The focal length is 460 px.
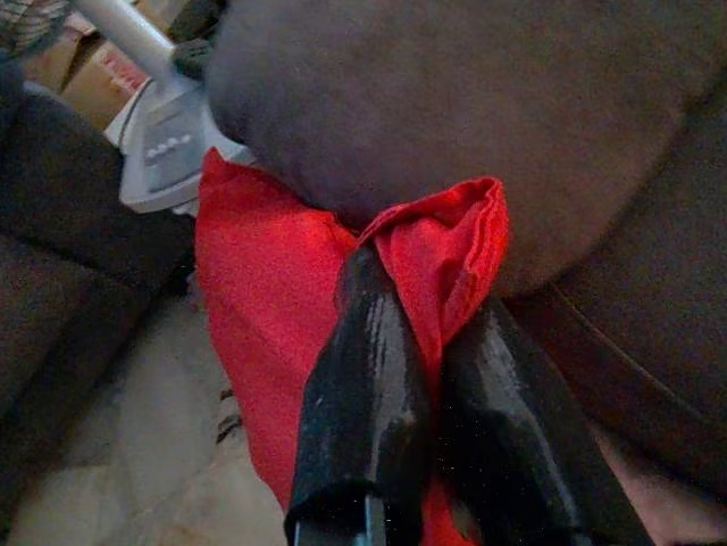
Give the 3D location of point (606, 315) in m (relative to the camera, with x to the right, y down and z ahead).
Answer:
(0.130, 0.026, 0.246)

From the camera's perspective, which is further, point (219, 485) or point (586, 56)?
point (219, 485)

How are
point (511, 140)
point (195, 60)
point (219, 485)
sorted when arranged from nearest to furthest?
point (511, 140) < point (195, 60) < point (219, 485)

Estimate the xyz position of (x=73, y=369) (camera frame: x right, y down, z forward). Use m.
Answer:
(-0.562, 0.197, 0.876)

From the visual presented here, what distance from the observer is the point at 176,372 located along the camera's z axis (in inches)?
38.41

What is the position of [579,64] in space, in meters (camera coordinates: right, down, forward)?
(0.097, -0.092, 0.206)

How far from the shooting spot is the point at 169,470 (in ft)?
2.89

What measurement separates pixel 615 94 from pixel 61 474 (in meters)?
1.23

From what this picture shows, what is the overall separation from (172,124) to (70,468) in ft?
2.73

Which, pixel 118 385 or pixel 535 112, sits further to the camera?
pixel 118 385

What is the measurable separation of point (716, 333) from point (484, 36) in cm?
18.6

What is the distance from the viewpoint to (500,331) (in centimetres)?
6.1

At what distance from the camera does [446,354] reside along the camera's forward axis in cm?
6.2

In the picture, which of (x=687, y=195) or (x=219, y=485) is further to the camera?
(x=219, y=485)

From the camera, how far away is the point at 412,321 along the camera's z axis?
0.06m

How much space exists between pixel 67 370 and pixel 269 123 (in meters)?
0.85

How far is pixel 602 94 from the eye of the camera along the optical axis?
8.18 inches

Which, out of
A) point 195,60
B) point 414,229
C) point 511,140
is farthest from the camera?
point 195,60

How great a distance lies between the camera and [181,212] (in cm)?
57.7

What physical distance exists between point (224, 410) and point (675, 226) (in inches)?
32.82

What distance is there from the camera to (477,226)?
2.78 inches

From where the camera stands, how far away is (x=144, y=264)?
0.89 m
